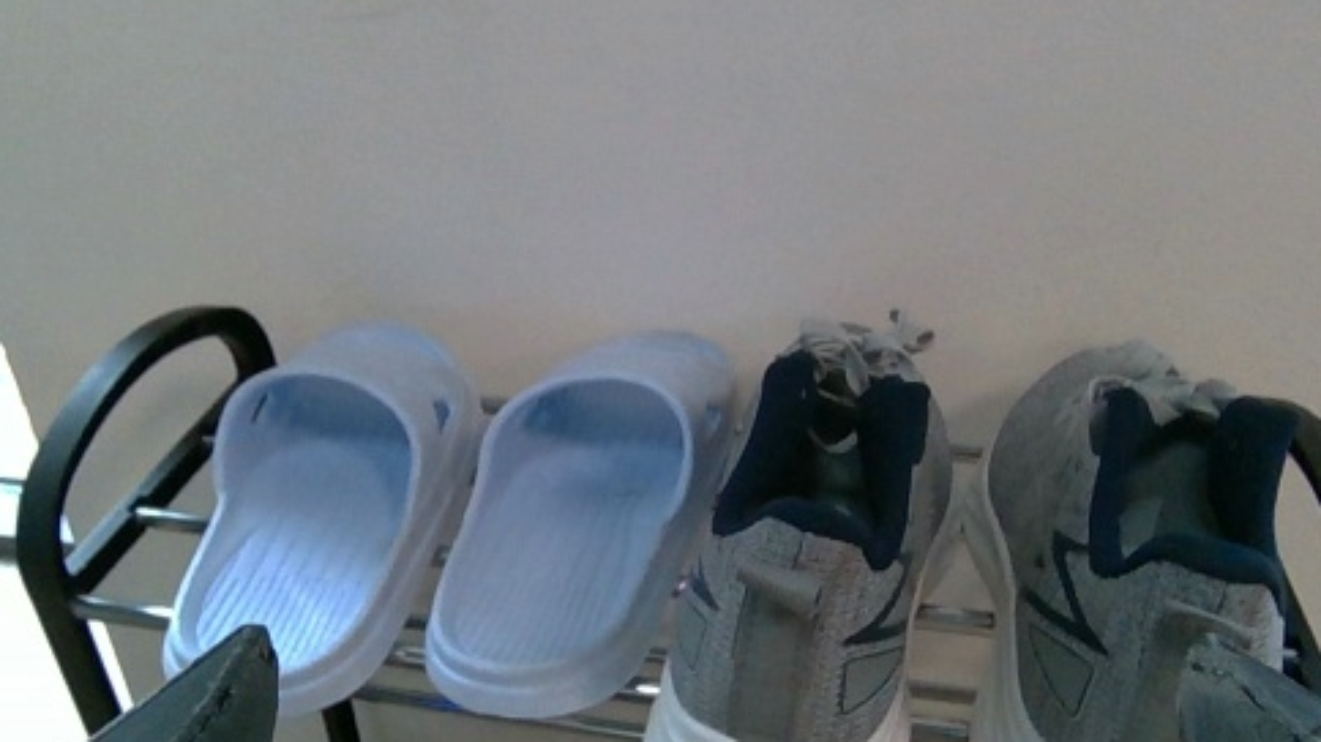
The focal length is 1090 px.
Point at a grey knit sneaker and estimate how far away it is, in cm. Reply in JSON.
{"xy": [781, 718], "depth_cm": 30.4}
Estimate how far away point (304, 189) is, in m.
0.551
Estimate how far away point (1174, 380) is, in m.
0.383
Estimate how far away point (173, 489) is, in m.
0.501
